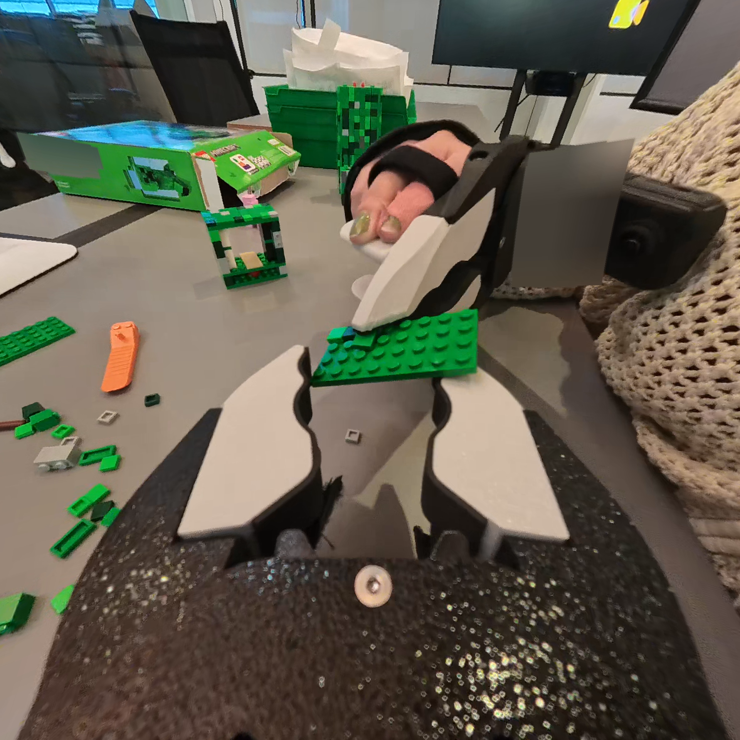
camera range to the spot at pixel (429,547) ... 15 centimetres.
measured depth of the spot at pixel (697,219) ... 13 centimetres.
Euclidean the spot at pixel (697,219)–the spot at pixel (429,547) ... 19 centimetres.
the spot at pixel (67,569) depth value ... 14 centimetres.
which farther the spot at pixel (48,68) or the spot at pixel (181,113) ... The spot at pixel (48,68).
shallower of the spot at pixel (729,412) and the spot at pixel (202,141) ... The spot at pixel (729,412).
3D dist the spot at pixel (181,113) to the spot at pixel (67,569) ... 172 centimetres.
